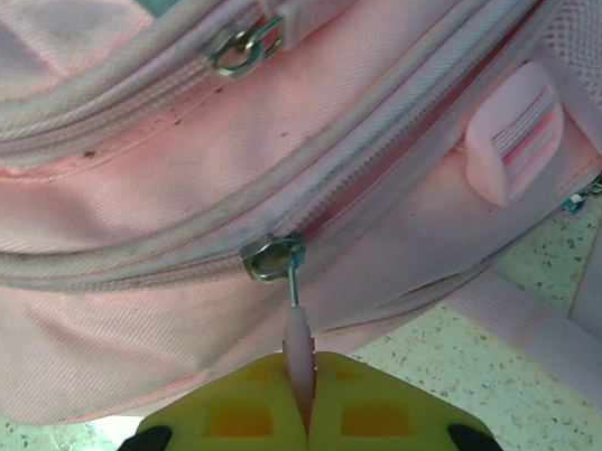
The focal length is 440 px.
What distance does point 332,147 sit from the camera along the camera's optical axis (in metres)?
0.097

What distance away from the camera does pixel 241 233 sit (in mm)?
97

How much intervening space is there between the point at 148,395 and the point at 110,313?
2.7cm

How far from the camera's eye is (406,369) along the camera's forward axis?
20.5 cm

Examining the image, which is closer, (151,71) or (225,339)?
(151,71)

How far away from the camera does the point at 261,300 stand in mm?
109

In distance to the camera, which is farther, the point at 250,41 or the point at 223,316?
the point at 223,316

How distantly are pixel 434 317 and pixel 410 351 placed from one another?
2.0 centimetres

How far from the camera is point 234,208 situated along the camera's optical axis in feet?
0.313

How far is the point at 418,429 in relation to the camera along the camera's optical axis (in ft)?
0.207

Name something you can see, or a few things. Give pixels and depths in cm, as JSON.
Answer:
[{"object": "pink strap", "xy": [570, 334], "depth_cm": 20.2}, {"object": "metal slider", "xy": [272, 257], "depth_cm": 9.7}]

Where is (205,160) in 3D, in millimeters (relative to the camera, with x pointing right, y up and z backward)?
(-21, 14, -95)

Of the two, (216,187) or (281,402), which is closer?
(281,402)

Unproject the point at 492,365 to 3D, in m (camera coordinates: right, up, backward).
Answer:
(0.089, -0.065, -0.203)

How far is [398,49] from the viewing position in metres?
0.096

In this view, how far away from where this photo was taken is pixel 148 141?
0.095 metres

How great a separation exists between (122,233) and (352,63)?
63 millimetres

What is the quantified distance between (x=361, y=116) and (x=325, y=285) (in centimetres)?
4.8
